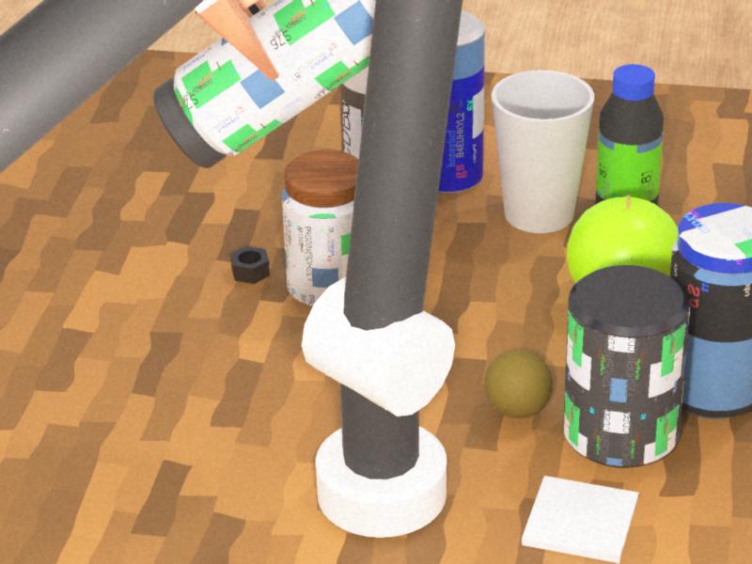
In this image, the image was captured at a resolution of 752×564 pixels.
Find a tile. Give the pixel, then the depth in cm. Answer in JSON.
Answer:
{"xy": [580, 519], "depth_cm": 123.9}

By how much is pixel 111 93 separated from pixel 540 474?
586 mm

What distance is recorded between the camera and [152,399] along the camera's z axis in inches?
53.27

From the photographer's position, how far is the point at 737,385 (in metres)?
1.30

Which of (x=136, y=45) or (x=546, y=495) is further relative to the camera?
(x=546, y=495)

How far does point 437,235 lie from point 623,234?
0.576ft

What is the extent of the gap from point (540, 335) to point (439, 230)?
14.7 cm

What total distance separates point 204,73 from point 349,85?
0.26 meters

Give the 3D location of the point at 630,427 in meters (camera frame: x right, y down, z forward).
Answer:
(0.157, 0.090, 1.261)

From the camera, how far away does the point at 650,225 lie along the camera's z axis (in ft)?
4.54

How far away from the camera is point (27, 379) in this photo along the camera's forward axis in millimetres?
1373

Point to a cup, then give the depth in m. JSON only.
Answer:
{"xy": [540, 146], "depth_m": 1.452}

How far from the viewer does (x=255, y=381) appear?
53.80 inches

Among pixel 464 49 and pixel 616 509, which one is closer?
pixel 616 509

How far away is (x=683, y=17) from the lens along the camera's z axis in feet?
11.96

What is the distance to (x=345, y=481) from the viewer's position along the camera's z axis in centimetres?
122.7

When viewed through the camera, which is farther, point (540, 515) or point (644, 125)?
point (644, 125)

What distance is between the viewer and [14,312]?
1.44m

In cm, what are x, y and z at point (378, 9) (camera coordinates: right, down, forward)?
(0.1, -14.6, 109.3)
